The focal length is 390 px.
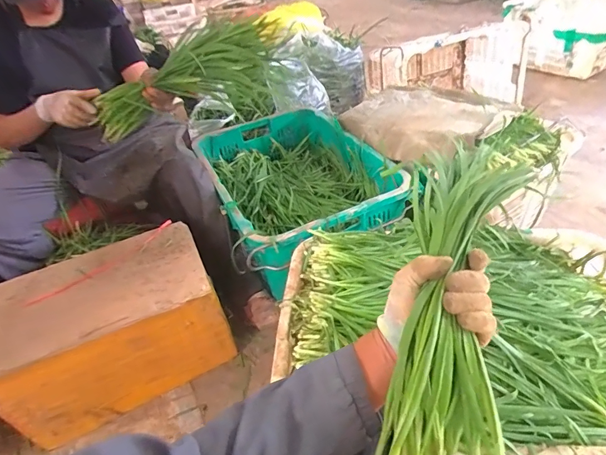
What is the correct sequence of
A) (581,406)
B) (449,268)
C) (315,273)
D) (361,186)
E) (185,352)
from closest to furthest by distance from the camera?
(449,268)
(581,406)
(315,273)
(185,352)
(361,186)

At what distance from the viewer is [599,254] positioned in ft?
2.632

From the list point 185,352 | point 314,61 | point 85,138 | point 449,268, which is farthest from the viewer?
point 314,61

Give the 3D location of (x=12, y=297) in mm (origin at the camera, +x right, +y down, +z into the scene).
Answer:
(-646, 155, 916)

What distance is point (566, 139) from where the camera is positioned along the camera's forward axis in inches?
44.71

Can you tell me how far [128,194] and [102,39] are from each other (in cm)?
41.7

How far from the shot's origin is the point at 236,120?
5.240 ft

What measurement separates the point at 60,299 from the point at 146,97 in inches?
19.20

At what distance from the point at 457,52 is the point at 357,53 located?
0.590 m

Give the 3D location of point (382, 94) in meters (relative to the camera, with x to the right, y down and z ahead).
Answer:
(0.299, -0.496, 1.451)

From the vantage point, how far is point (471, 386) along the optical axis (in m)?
0.330

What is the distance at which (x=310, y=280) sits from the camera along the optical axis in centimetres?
84.6

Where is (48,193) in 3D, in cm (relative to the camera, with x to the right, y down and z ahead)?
(-70.8, -9.5, 113.8)

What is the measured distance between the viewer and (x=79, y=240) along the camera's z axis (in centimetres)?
124.6

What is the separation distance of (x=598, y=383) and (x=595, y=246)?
1.172 ft

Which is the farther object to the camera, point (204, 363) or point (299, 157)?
point (299, 157)

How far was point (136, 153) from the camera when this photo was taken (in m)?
1.197

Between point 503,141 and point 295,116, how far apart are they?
0.737 metres

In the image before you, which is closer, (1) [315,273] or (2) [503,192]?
(2) [503,192]

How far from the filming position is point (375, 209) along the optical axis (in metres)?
1.019

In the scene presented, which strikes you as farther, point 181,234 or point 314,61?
point 314,61

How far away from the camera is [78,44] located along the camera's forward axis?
43.74 inches

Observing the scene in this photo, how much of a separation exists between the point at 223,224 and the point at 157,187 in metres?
0.216
